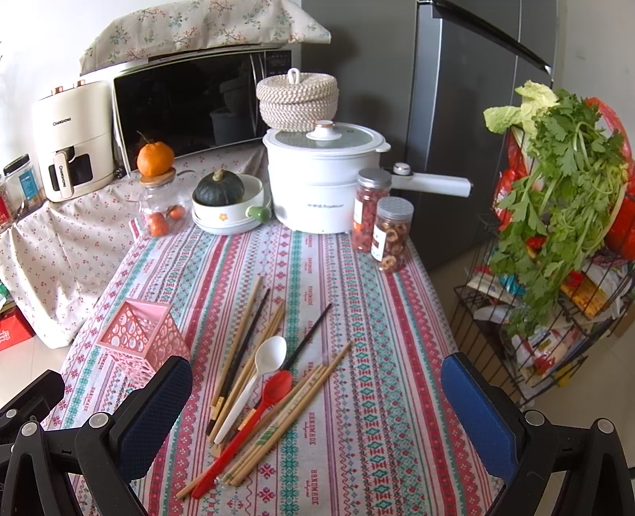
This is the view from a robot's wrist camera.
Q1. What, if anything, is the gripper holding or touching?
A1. The grippers in view are not holding anything.

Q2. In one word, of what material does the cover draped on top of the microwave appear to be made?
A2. Fabric

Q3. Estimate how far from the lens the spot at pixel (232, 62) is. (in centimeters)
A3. ~55.9 centimetres.

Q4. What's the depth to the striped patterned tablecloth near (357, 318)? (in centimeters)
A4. ~42.5 centimetres.

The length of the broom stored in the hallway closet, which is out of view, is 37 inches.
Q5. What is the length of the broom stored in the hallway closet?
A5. The broom stored in the hallway closet is 37 inches long.

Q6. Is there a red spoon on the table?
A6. Yes, there is a red spoon on the table.

